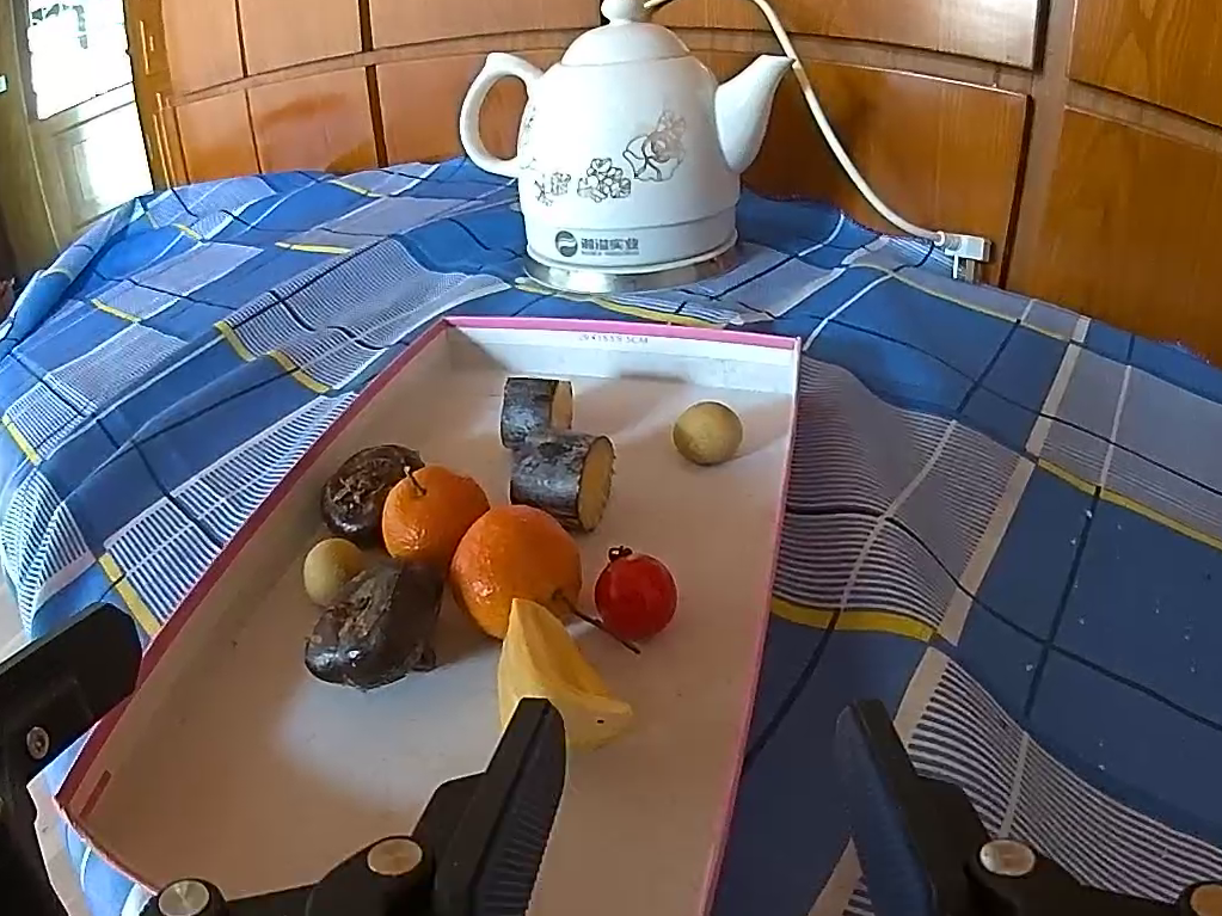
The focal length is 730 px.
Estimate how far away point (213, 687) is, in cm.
20.8
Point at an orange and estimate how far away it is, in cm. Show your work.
Location: (519, 551)
Opposite edges: (454, 589), (574, 543)
Span in pixels = sqrt((574 - 454)**2 + (589 - 543)**2) = 129 px
Physical span ~ 4.0 cm
Distance from the camera = focal length * physical span / span in pixels = 730 * 4.0 / 129 = 22.6 cm
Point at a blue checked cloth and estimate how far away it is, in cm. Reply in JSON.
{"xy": [1189, 626], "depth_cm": 24.7}
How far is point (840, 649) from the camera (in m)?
0.225
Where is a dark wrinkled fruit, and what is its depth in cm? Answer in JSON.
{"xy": [372, 637], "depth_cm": 19.4}
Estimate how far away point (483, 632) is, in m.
0.220
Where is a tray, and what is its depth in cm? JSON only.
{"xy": [239, 772], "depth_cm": 18.6}
